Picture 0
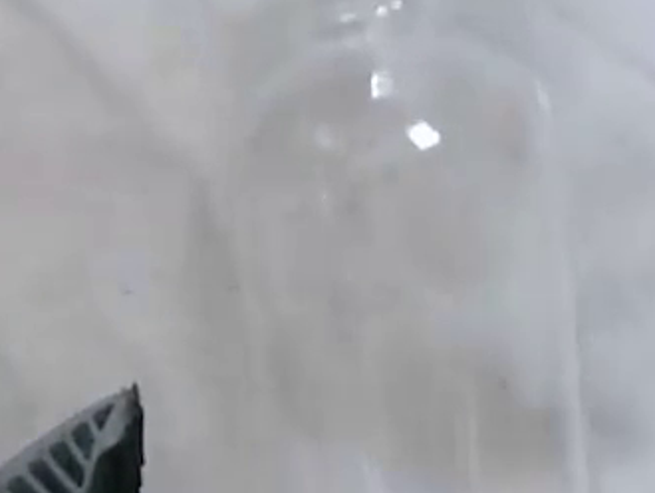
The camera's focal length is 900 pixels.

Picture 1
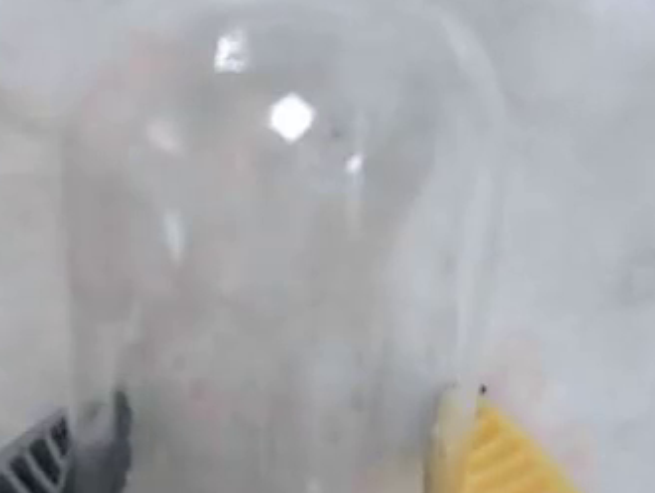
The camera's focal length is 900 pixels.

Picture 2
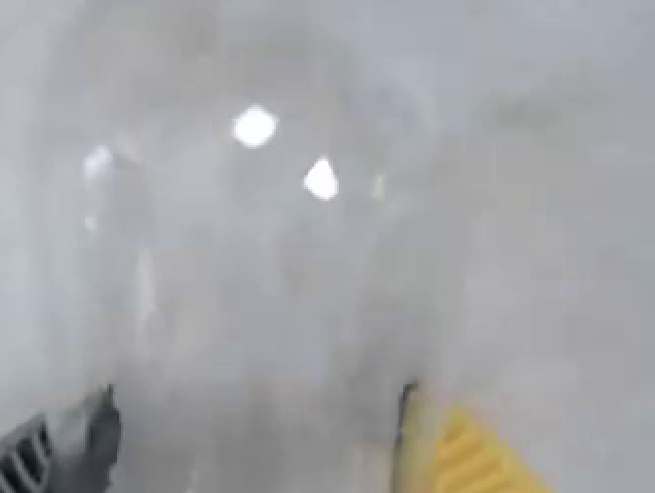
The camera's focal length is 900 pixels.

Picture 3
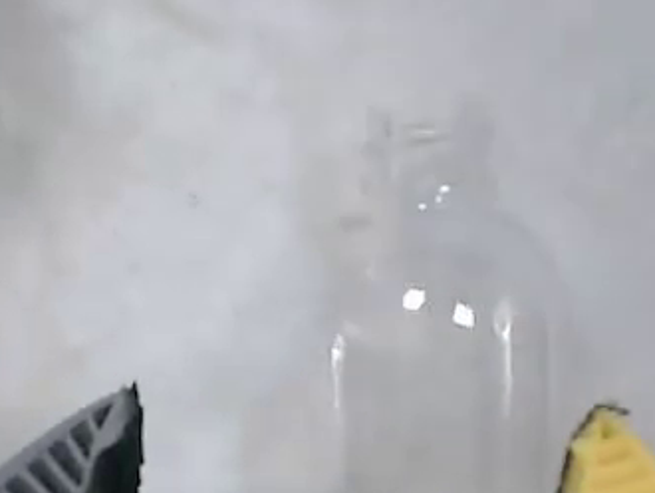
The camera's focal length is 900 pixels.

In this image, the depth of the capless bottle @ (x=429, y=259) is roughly 15.8 cm.
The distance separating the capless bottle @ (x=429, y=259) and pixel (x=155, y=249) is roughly 4.7 cm.
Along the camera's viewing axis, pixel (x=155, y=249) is 15.6 cm out.
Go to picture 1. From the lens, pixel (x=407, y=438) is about 13.1 cm away.
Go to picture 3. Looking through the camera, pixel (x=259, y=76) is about 15.0 cm away.
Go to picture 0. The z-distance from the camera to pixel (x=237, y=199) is 12.3 cm.
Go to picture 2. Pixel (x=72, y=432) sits 13.0 cm from the camera.
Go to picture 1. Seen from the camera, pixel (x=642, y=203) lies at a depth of 11.9 cm.
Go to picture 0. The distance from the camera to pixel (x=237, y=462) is 13.4 cm.
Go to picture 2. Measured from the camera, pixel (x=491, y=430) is 13.5 cm away.
